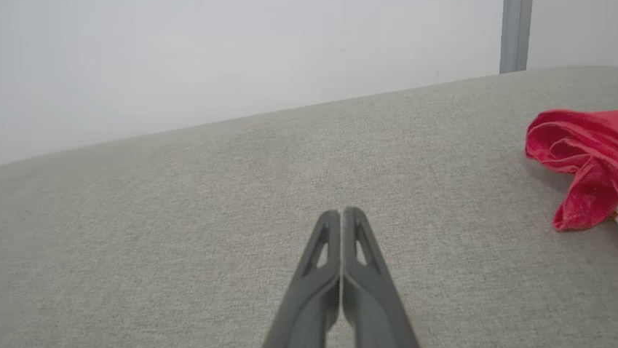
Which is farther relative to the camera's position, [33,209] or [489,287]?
[33,209]

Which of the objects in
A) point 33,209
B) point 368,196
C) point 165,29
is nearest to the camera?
point 368,196

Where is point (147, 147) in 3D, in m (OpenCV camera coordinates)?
(-0.198, -0.033, 0.453)

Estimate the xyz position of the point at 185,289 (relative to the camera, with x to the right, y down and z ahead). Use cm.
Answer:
(-7.9, 7.5, 24.1)

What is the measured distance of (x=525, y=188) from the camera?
23.7cm

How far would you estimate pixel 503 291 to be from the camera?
186mm

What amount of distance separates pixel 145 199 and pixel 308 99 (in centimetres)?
37.1

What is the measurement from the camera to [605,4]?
0.526 m

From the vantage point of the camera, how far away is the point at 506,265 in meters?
0.197

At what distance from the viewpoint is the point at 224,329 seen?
0.212m

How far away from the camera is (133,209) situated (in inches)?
13.11

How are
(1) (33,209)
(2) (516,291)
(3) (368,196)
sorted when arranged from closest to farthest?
(2) (516,291), (3) (368,196), (1) (33,209)

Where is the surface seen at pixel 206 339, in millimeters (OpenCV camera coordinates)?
(-58, 94, 210)

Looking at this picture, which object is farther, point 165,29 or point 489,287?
point 165,29

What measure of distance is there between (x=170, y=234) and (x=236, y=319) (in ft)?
0.346

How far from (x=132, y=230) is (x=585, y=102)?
1.381 ft

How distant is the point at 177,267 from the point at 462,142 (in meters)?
0.243

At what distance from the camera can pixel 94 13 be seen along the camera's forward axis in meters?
0.584

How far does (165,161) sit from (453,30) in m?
0.475

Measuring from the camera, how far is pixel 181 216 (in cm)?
30.3

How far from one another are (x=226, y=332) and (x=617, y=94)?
0.402m

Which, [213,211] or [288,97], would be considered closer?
[213,211]

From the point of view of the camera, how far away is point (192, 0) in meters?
0.564
